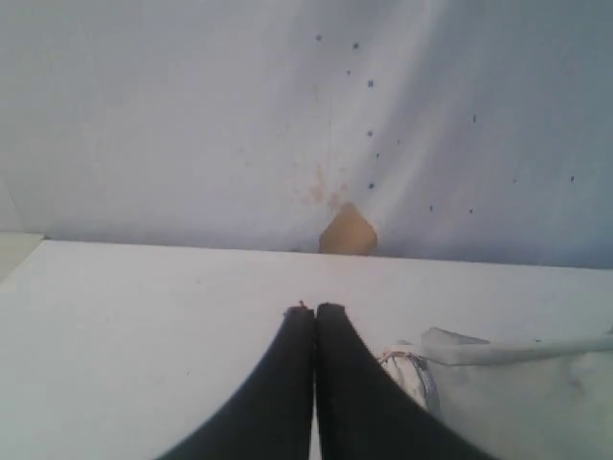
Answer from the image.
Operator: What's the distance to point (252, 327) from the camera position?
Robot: 759 mm.
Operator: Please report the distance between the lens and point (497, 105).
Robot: Approximately 737 mm.
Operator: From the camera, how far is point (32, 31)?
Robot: About 731 mm from the camera.
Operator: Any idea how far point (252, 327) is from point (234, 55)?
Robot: Estimated: 430 mm.
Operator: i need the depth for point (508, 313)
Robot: Somewhere near 766 mm.
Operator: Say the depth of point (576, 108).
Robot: 726 mm.
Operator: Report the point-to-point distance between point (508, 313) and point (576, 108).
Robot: Around 335 mm, point to point.
